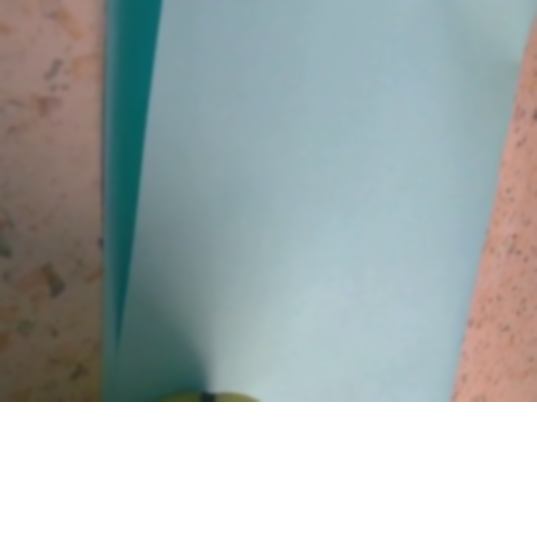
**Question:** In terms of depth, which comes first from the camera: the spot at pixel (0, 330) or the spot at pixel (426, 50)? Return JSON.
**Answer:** {"value": "spot at pixel (0, 330)"}

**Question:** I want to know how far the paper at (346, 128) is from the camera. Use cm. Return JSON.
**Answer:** {"value_cm": 10.0}

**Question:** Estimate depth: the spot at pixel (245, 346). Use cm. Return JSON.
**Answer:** {"value_cm": 9.6}

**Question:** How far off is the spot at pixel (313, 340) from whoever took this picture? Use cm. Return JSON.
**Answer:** {"value_cm": 11.0}

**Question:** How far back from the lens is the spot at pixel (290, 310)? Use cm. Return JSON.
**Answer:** {"value_cm": 10.3}

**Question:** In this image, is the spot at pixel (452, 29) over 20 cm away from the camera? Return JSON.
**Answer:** {"value": false}

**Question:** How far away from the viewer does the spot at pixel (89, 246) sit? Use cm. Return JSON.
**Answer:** {"value_cm": 6.9}

